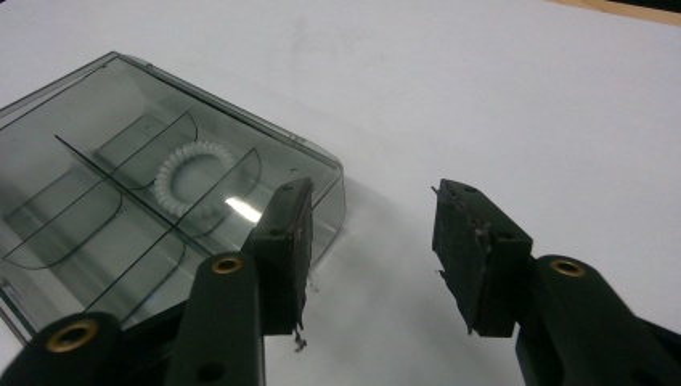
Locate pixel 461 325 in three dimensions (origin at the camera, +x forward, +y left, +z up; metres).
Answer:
(0.158, -0.055, -0.061)

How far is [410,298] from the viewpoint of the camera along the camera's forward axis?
0.167 metres

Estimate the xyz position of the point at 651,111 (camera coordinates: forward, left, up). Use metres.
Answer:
(0.222, -0.199, 0.052)

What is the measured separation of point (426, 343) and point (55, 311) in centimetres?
18.7

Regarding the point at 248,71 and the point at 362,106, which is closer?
the point at 362,106

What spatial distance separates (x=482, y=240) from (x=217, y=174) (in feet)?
0.589

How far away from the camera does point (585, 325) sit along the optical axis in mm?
54

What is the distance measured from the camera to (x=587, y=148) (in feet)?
0.688

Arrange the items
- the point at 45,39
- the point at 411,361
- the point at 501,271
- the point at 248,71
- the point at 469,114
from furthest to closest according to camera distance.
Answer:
the point at 45,39
the point at 248,71
the point at 469,114
the point at 411,361
the point at 501,271

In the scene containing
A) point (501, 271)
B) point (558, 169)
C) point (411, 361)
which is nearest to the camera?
point (501, 271)

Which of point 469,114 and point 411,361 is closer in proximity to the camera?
point 411,361

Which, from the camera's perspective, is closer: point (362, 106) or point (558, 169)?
point (558, 169)

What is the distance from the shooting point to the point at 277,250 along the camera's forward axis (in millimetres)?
76

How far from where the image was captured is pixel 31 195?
22.0 cm

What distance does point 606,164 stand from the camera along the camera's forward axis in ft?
0.662

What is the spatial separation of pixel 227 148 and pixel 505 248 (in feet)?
0.612

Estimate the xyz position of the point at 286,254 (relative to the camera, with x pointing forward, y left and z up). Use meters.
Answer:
(0.076, 0.012, -0.014)

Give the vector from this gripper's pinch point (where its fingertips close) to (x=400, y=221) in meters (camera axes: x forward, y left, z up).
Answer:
(0.079, -0.024, -0.009)

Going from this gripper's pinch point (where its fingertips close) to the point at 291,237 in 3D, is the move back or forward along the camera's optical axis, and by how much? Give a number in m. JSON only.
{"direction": "back", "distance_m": 0.035}

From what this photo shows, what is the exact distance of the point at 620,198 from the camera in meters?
0.189

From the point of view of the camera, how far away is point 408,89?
0.828 ft

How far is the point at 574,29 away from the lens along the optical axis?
0.909 ft

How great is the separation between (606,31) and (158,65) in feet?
1.199

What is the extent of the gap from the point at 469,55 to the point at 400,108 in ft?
0.263

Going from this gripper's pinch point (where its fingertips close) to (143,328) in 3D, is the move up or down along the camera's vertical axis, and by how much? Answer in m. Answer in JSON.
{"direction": "down", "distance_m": 0.019}

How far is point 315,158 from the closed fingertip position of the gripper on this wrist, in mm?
64

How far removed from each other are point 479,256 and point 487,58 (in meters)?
0.237
